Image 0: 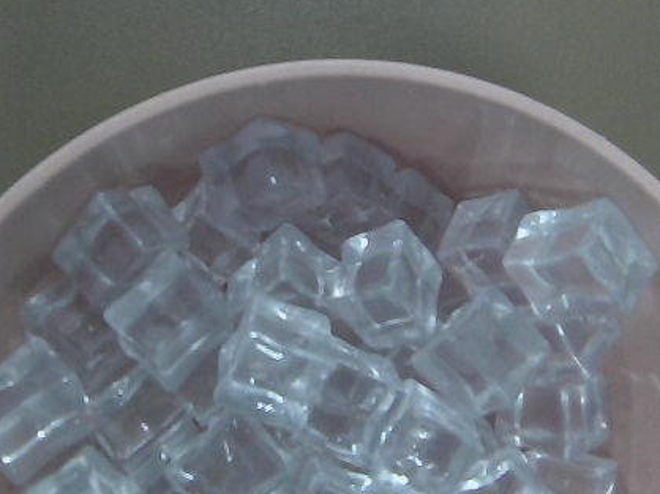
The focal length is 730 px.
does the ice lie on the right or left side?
left
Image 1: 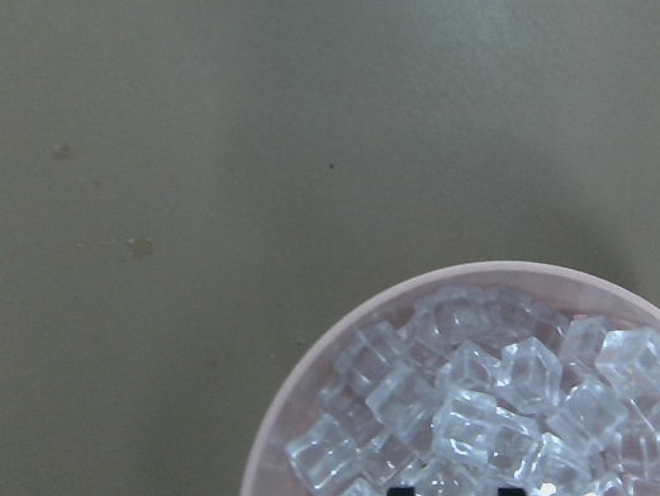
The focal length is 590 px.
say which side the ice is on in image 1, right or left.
right
